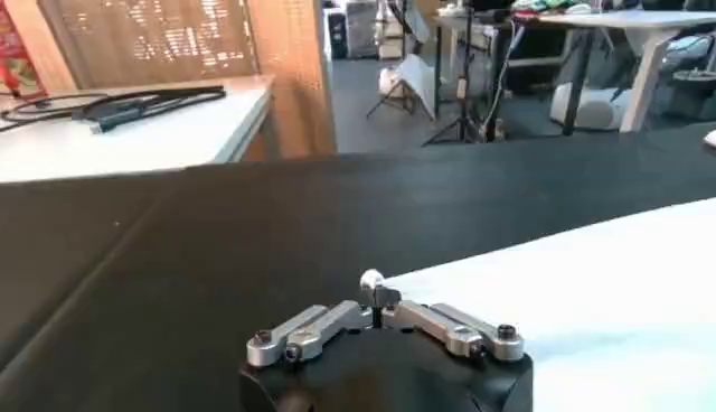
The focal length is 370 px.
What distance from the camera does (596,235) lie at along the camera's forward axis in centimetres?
26.1

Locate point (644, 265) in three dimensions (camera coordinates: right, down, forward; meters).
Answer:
(0.181, 0.035, 0.231)

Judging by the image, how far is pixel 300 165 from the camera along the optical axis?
0.41 metres

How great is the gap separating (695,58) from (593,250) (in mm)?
2013

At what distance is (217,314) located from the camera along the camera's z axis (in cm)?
22.3

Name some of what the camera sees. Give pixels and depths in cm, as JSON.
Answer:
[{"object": "shirt", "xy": [604, 291], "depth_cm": 21.5}]

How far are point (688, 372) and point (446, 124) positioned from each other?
2.86 meters

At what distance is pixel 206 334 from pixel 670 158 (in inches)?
17.37

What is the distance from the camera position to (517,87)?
3.57 m

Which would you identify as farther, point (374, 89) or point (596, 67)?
point (374, 89)

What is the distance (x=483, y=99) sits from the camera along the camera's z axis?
11.098ft

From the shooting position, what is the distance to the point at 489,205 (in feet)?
1.02

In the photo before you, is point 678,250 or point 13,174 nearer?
point 678,250

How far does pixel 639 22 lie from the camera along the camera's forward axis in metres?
1.32

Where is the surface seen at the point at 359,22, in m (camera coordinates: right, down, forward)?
(0.018, -2.849, 5.599)

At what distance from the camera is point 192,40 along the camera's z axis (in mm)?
1007

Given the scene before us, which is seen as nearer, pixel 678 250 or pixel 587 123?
pixel 678 250

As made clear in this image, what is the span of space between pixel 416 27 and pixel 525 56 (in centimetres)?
107.7
